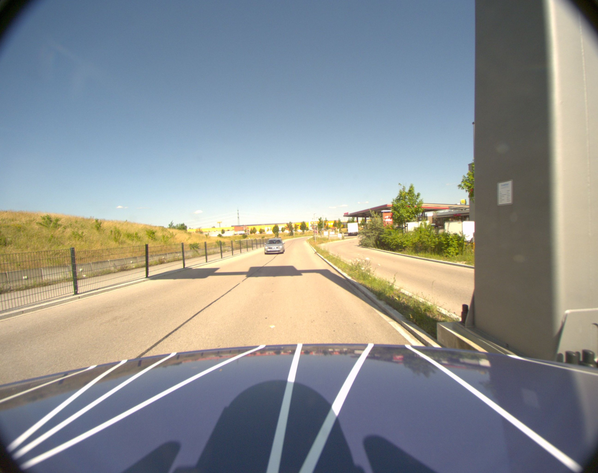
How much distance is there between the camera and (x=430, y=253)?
1126 centimetres

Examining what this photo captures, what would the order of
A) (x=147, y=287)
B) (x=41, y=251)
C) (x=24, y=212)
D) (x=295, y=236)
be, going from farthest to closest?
(x=295, y=236)
(x=24, y=212)
(x=41, y=251)
(x=147, y=287)

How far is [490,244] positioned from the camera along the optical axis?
2053 mm

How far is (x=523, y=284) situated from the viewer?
175cm

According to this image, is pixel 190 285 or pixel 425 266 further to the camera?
pixel 425 266

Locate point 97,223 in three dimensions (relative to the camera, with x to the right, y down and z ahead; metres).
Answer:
(-20.38, -1.52, 21.06)

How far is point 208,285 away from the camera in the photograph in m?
7.69

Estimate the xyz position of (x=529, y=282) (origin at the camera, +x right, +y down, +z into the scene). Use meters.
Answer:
(1.88, 0.35, 1.72)

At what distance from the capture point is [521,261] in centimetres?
178

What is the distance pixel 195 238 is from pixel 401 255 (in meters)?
32.8

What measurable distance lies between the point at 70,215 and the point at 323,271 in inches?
1280

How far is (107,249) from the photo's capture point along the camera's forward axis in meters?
17.3

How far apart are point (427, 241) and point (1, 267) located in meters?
22.1

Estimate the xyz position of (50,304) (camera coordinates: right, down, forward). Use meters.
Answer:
(-7.13, 1.86, 5.99)

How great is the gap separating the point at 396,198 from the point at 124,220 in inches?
1574

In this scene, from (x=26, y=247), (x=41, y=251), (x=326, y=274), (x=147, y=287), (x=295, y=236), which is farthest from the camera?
(x=295, y=236)

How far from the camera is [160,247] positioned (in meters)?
23.0

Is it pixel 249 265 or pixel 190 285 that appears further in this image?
pixel 249 265

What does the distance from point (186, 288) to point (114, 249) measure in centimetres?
1599

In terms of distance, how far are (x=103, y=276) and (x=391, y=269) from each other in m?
14.7

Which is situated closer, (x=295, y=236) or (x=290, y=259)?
(x=290, y=259)

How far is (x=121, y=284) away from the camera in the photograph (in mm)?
8553

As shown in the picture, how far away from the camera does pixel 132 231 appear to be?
24.5 m
